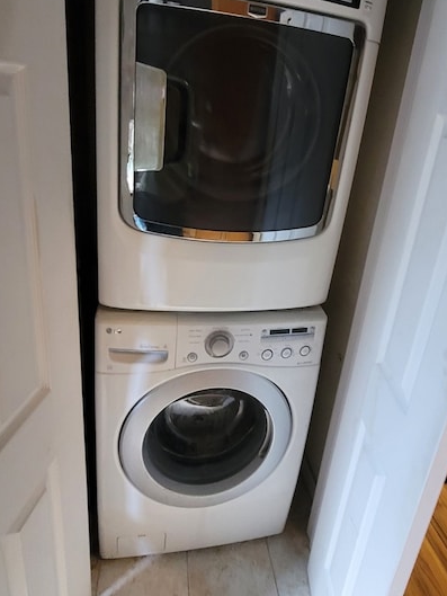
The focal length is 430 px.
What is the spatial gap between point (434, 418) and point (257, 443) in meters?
0.71

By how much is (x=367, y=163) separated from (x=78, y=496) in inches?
41.7

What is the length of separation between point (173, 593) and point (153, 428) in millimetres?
510

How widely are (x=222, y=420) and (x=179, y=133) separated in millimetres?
892

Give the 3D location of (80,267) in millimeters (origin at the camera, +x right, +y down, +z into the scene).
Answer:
(-395, -95, 1245)

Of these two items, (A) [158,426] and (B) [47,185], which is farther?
(A) [158,426]

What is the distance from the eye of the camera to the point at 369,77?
0.85 meters

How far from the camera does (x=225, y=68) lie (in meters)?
0.80

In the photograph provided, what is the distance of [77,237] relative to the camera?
1.24 m

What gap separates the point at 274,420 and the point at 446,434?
0.60 meters

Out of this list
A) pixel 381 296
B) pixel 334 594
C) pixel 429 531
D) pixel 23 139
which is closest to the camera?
pixel 23 139

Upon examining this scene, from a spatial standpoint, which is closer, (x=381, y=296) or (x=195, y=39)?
(x=195, y=39)

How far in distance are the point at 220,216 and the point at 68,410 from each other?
19.6 inches

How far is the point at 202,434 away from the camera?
140cm

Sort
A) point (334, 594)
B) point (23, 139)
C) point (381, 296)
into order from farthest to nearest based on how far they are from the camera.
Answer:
point (334, 594)
point (381, 296)
point (23, 139)

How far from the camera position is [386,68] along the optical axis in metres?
1.00

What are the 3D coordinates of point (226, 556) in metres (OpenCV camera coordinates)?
(0.02, 0.79, 1.51)

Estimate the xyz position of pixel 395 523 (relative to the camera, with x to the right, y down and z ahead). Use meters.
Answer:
(0.32, 0.41, 0.85)

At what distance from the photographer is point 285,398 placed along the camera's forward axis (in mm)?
1209

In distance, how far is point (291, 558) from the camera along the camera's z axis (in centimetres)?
150

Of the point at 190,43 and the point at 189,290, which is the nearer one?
the point at 190,43

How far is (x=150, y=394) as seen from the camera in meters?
1.14

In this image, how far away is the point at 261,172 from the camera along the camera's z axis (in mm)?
922
